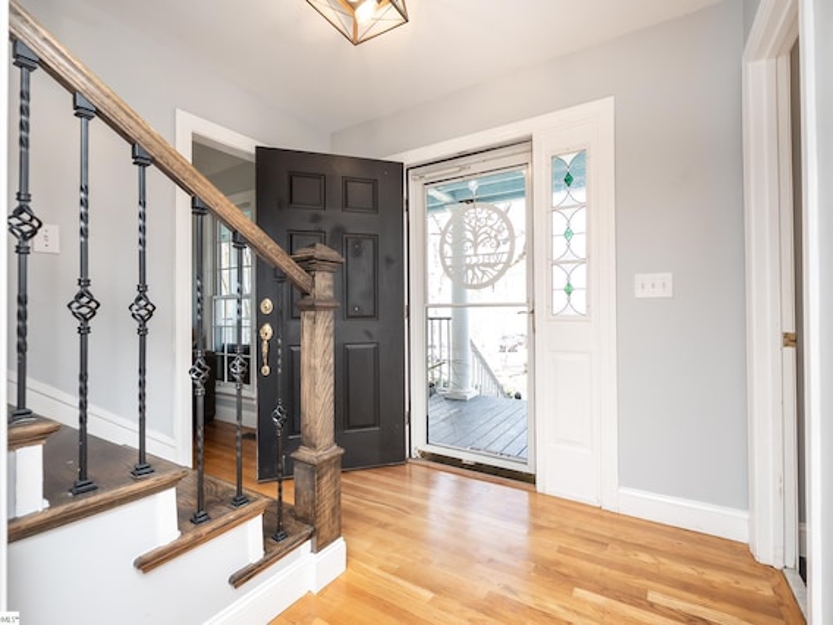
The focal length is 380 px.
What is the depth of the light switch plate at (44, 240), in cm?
181.4
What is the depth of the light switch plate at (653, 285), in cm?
200.2
